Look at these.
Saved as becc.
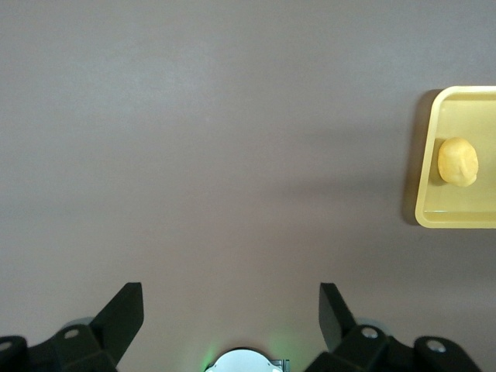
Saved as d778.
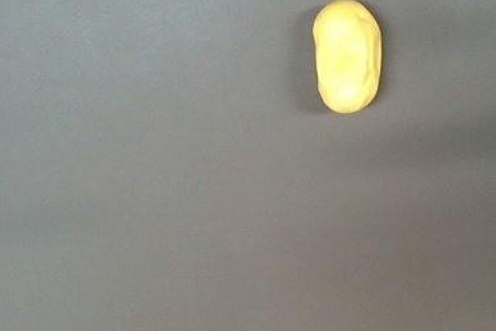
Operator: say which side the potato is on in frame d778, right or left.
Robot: right
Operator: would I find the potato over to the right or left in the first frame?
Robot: right
